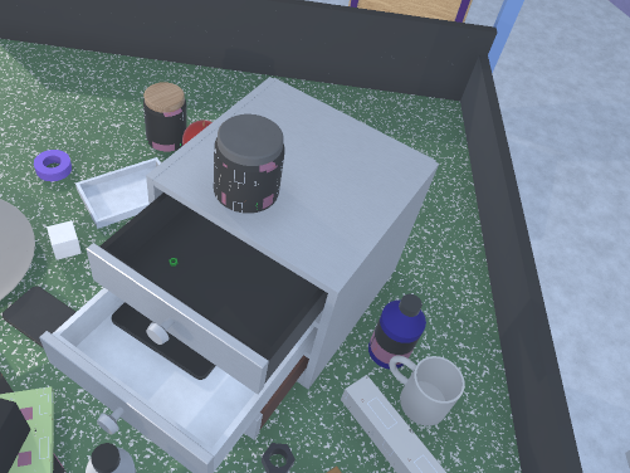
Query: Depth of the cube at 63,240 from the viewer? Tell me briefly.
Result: In camera coordinates, the cube at 63,240 has a depth of 961 millimetres.
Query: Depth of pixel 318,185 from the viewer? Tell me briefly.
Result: In camera coordinates, pixel 318,185 has a depth of 815 millimetres.
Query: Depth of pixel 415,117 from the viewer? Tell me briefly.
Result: In camera coordinates, pixel 415,117 has a depth of 1347 millimetres.
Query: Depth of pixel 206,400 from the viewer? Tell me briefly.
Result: In camera coordinates, pixel 206,400 has a depth of 771 millimetres.
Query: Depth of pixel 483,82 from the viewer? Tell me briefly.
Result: In camera coordinates, pixel 483,82 has a depth of 1262 millimetres.
